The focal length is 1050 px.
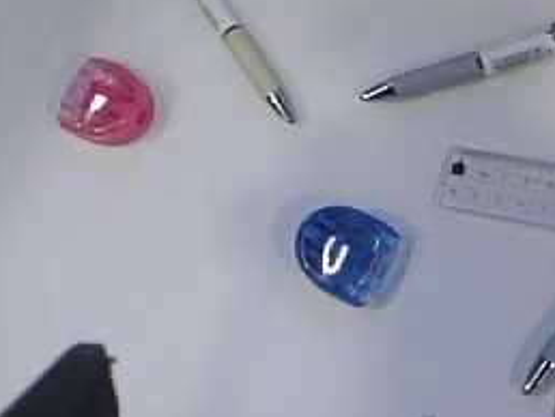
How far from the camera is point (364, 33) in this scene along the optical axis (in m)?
0.48

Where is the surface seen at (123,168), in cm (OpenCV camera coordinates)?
(-7.1, -1.9, 49.3)

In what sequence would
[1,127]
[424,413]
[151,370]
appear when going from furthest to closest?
[1,127], [151,370], [424,413]

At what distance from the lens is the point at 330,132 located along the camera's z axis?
18.57 inches

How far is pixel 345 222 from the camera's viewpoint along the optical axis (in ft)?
1.44

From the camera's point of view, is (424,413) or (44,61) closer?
(424,413)

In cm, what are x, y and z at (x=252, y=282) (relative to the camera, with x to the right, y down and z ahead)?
(-1.1, 3.2, 46.3)

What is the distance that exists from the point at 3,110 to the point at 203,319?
0.15 meters

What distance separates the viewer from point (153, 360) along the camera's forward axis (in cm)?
46.5

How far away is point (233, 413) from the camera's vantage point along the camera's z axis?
45.0 cm

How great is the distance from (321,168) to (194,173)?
59 millimetres

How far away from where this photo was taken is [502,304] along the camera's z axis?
0.43 meters

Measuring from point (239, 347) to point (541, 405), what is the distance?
12.8 centimetres

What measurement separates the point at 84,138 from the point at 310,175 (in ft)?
0.35

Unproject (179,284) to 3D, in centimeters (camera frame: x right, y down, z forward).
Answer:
(-4.3, 3.3, 47.1)

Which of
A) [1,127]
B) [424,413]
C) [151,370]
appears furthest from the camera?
[1,127]

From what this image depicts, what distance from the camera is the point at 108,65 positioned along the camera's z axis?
0.49 meters

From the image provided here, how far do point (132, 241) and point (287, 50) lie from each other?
4.44 inches

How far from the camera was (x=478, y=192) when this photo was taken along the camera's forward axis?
17.61 inches

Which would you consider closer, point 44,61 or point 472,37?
point 472,37

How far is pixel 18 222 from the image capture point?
0.50 metres

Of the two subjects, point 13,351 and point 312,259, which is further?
point 13,351

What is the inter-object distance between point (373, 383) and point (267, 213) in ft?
0.29
